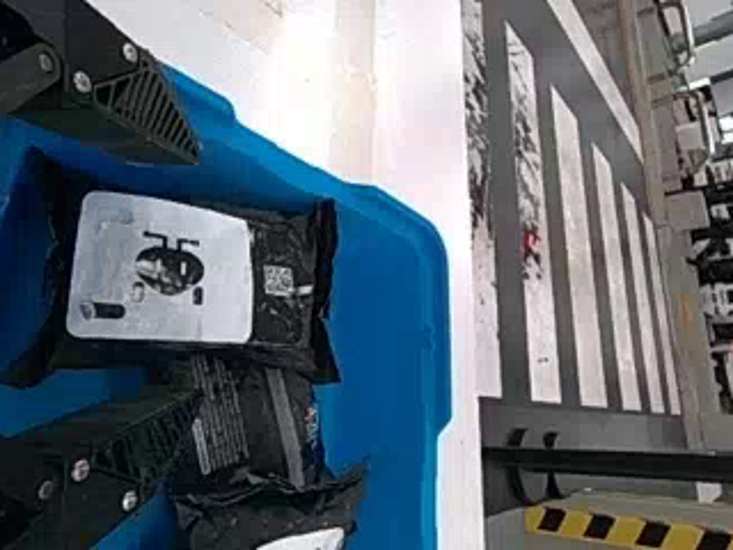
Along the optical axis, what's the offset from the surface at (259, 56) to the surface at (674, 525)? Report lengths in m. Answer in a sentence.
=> The surface at (674, 525) is 1.45m farther back.
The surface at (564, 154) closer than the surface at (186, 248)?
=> no
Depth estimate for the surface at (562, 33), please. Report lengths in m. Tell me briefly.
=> Looks like 4.00m.
